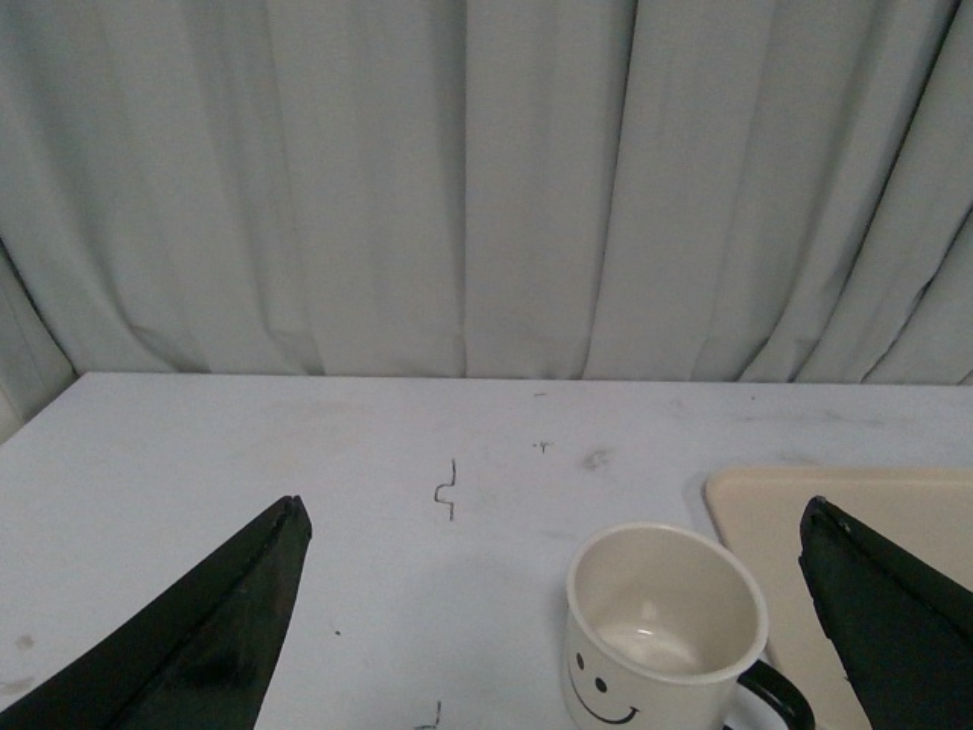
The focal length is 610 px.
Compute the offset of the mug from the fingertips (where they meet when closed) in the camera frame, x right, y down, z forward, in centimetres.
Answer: 9.8, 13.1, 26.9
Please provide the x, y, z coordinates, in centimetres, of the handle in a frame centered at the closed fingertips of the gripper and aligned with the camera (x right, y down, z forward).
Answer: 12.2, 12.4, 16.9
